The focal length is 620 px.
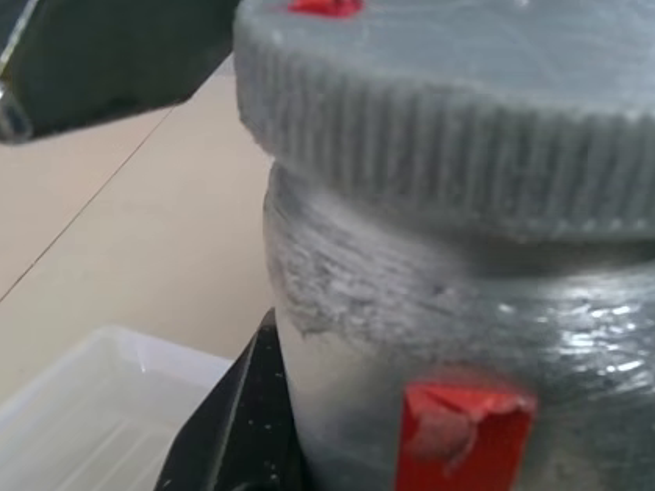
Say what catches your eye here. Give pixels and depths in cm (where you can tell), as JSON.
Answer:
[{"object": "box", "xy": [69, 480], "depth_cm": 25.6}, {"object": "jar", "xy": [496, 410]}]

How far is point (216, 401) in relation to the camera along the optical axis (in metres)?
0.070

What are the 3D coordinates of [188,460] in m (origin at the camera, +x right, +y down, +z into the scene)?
(-0.014, 0.022, 0.062)

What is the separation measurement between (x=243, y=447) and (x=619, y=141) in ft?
0.147

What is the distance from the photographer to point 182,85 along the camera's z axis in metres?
0.072

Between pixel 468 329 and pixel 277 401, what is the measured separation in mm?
25

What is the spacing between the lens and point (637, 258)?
0.050 meters

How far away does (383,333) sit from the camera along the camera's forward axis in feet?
0.175

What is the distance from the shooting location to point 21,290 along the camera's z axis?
37.9cm

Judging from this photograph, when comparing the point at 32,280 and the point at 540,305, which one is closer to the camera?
the point at 540,305

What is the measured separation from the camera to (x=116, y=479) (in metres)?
0.255

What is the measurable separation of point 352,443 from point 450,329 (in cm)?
1.5

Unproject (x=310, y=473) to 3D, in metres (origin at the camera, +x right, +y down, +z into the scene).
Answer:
(-0.002, 0.024, 0.063)

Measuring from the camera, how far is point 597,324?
0.050 meters

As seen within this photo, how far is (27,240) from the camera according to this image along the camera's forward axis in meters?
0.426

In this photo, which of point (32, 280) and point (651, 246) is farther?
point (32, 280)

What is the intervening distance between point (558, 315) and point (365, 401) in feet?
0.061
